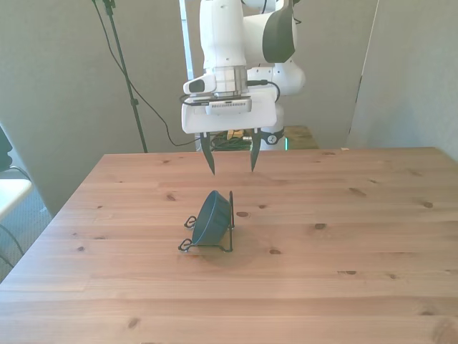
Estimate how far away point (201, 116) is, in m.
0.57
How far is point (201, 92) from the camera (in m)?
0.54
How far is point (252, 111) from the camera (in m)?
0.57
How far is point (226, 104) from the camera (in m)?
0.57
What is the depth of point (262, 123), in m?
0.58
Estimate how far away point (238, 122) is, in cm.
58.1
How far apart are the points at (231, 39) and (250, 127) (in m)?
0.17
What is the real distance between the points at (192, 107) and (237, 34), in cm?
16.0
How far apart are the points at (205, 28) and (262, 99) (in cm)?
17.0
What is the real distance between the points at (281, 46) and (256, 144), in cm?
19.8
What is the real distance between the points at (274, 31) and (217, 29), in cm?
11.6
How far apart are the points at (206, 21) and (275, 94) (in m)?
0.19
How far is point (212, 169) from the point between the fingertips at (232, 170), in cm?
4.7
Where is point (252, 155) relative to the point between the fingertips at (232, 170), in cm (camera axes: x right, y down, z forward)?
4.4, -3.1, -2.1
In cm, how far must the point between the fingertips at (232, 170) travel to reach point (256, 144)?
8.1
